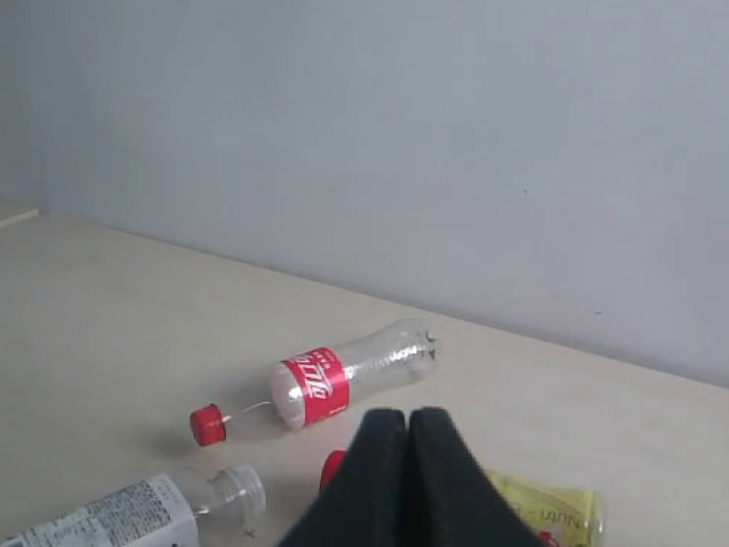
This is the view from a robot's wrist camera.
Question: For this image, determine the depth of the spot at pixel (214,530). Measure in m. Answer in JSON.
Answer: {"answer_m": 0.523}

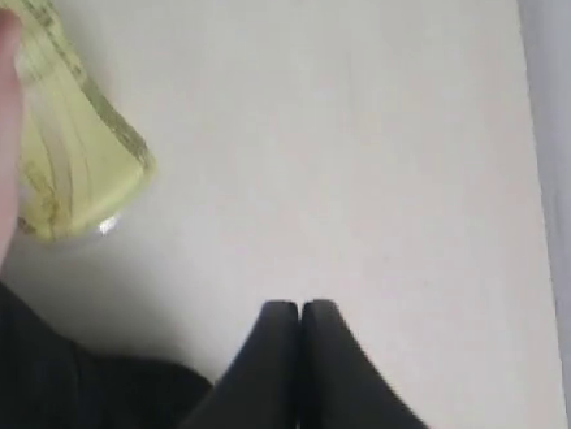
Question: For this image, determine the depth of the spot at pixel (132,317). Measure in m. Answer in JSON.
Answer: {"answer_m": 0.359}

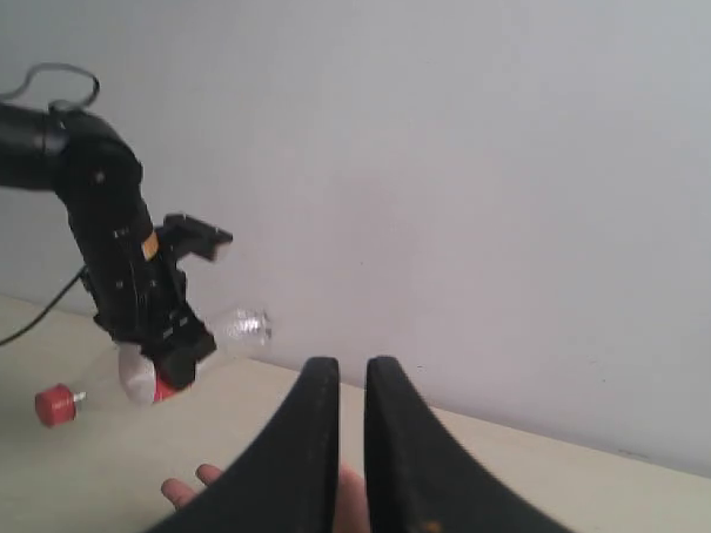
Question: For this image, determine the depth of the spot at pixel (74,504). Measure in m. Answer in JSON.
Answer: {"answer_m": 0.508}

